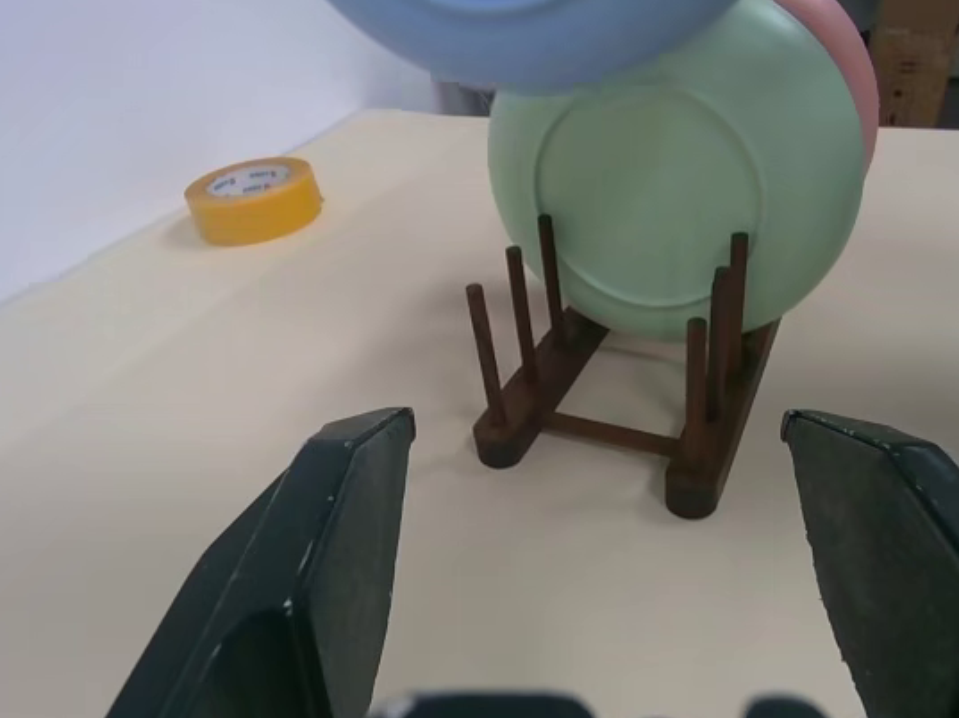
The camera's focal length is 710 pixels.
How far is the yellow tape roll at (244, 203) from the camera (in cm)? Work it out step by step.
Actual size ≈ 10.2 cm
Edge pixels: (191, 217), (317, 186)
Size in the image = √((317 − 191)² + (217 − 186)²) = 130 px
Distance = focal length × actual size ÷ size in the image = 710 × 10.2 ÷ 130 = 55.7 cm
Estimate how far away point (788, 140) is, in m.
0.27
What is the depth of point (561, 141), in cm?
30.7
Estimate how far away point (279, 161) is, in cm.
61.9
